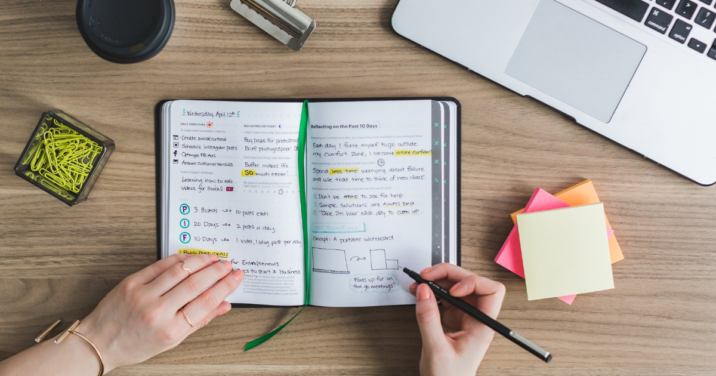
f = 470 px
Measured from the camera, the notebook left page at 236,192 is 41.9 cm away.
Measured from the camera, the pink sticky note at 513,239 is 41.7 cm away.
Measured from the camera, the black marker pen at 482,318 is 37.6 cm away.
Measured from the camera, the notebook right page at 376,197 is 41.6 cm away.
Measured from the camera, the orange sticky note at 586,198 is 41.7 cm away.
